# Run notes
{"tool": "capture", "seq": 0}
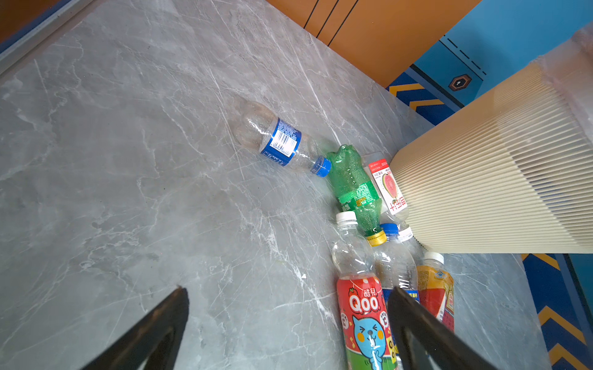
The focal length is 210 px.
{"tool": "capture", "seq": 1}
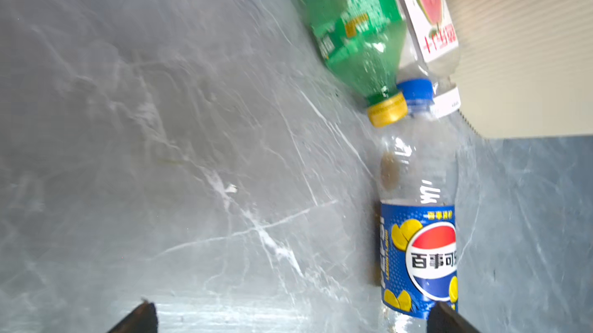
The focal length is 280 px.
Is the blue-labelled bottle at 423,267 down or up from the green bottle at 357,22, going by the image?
down

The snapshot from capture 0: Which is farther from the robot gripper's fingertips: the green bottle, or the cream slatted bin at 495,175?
the cream slatted bin

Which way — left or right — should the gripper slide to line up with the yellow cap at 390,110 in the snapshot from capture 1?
right

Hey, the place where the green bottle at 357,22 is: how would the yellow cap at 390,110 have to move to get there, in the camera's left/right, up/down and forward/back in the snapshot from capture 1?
left: 0.031 meters, up: 0.051 meters and back: 0.026 meters

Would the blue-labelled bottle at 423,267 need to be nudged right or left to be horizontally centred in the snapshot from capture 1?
left

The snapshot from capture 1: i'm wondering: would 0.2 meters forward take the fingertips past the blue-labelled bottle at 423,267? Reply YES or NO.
YES

